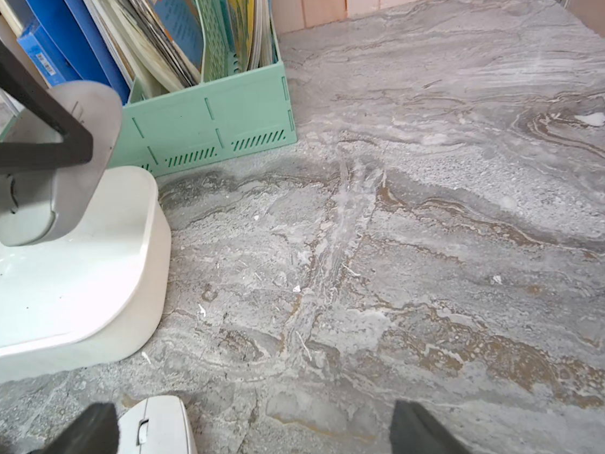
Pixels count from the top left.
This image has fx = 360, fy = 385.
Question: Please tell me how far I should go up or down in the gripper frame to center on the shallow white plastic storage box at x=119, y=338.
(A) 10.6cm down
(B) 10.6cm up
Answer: A

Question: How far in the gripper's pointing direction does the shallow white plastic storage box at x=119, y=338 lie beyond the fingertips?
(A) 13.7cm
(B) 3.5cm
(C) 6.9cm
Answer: A

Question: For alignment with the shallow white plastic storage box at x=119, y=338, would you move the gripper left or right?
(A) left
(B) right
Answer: A

